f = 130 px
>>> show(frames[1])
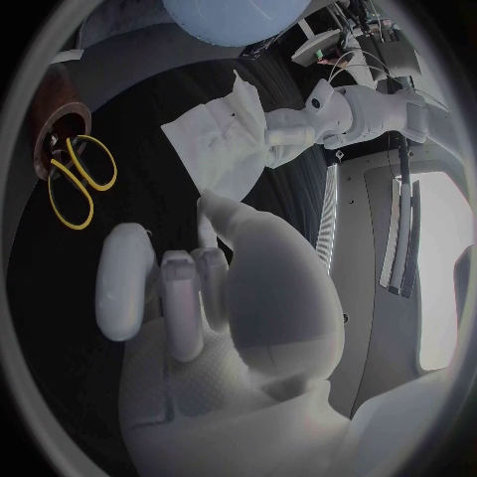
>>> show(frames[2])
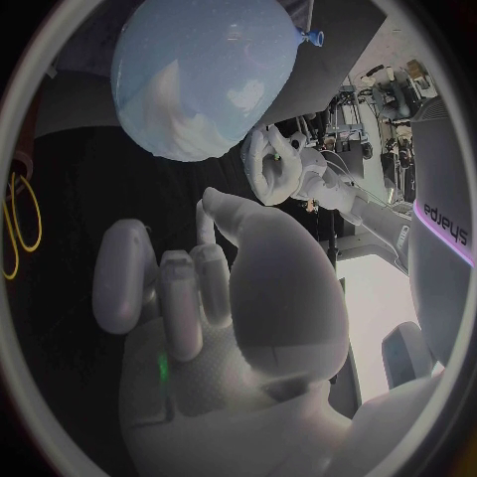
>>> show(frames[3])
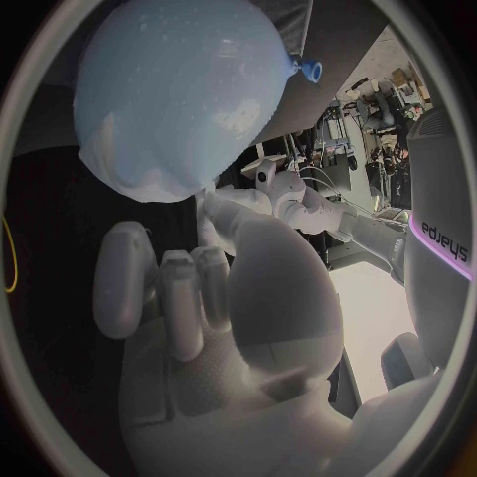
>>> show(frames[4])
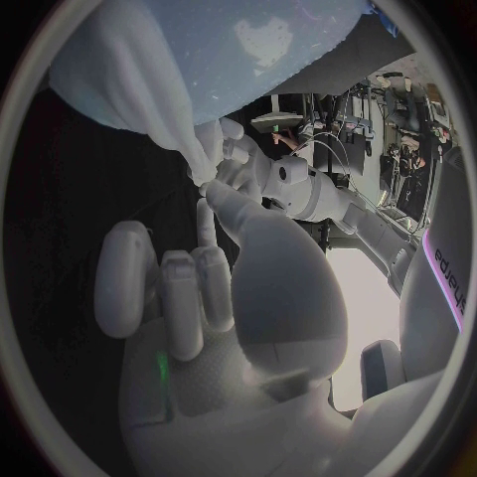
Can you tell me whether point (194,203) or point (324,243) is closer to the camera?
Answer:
point (324,243)
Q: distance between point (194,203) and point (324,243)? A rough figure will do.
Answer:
3 feet
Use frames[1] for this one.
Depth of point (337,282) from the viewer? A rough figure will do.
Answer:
4 feet
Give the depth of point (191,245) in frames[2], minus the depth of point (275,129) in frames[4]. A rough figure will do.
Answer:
-2 feet
